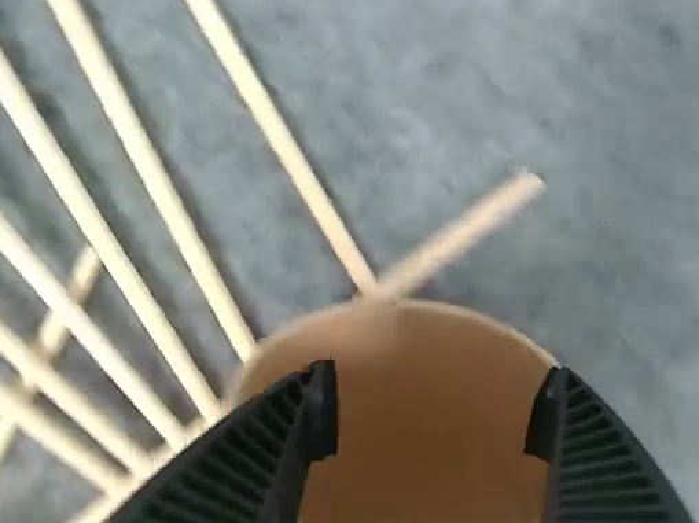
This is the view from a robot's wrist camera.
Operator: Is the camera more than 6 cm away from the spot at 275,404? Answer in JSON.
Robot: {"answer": true}
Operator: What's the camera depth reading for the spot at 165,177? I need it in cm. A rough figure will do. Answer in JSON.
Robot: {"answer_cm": 16}
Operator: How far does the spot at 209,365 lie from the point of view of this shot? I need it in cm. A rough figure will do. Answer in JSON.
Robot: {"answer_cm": 17}
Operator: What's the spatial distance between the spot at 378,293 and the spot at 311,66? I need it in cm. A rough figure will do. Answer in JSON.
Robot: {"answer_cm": 6}
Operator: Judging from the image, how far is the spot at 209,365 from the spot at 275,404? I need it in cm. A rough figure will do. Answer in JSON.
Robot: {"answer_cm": 6}
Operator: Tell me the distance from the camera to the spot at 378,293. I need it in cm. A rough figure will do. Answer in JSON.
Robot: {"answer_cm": 17}
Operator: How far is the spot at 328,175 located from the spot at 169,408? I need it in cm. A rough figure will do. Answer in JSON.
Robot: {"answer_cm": 8}
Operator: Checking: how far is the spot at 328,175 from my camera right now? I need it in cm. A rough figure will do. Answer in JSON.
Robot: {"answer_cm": 17}
